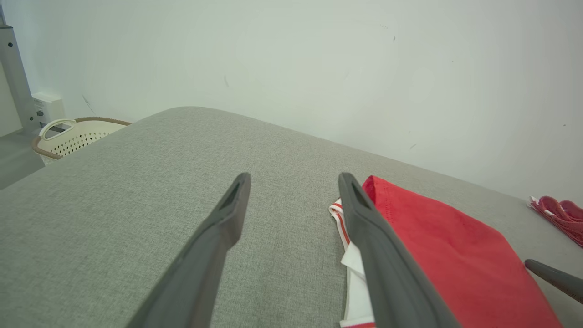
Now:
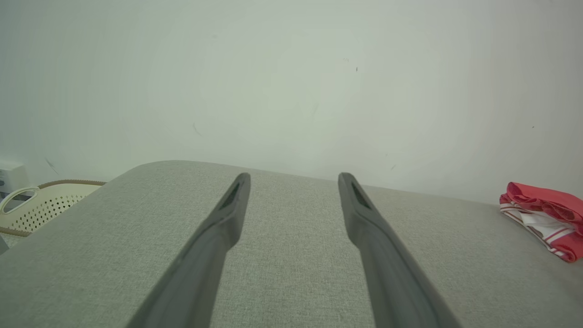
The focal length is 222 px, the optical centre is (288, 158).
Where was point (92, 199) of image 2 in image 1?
[133, 126]
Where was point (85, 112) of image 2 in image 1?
[121, 52]
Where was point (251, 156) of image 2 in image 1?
[275, 113]
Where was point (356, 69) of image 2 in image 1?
[393, 35]
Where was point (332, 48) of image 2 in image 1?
[372, 10]
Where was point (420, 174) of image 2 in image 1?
[439, 153]
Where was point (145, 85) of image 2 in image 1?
[180, 30]
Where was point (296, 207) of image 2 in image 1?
[319, 157]
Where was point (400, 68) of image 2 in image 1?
[438, 39]
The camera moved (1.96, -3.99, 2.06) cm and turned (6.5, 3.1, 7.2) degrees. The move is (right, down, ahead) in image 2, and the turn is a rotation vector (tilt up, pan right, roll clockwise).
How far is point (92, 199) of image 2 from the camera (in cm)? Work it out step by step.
In image 1: (133, 126)
Lens distortion: too large to triangulate
Estimated depth ≈ 31.1 cm
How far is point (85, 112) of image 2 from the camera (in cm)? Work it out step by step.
In image 1: (121, 52)
Lens distortion: too large to triangulate
Estimated depth ≈ 55.2 cm
